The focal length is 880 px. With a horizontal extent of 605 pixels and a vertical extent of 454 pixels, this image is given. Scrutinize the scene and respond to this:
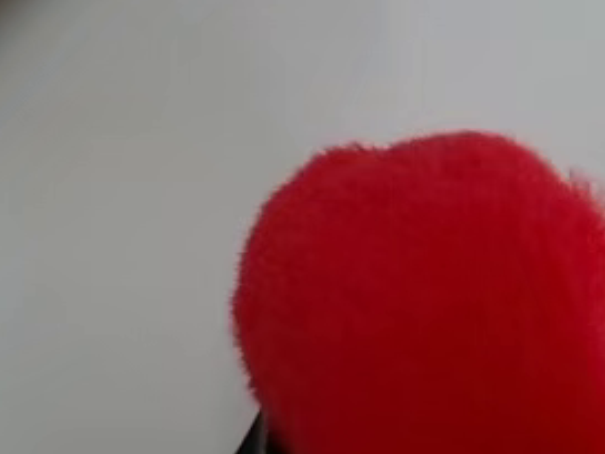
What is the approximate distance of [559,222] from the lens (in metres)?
0.07

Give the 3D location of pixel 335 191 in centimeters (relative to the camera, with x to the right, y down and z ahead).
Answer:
(0.3, -0.3, 7.3)

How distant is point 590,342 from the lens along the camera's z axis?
0.06 meters

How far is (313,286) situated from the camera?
0.07 meters

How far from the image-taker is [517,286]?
65 millimetres

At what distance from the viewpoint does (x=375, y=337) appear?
2.57 inches

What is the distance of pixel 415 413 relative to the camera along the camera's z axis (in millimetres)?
63

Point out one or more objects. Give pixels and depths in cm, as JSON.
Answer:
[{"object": "red toy", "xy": [442, 357], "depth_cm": 6.4}]

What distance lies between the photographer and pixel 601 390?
6.3cm

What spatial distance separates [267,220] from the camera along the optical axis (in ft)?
0.29
